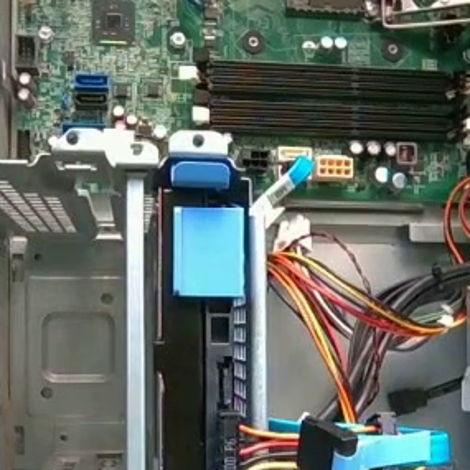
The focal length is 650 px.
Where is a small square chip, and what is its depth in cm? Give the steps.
Location: (112, 15)
Opposite edges: (112, 0), (112, 43)
Size in pixels = 43 - 0 = 43 px
Actual size ~ 2.2 cm
Depth = focal length * actual size / size in pixels = 650 * 2.2 / 43 = 33.3 cm
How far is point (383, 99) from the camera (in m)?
0.338
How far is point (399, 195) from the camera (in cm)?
34.4
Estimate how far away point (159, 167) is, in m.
0.189
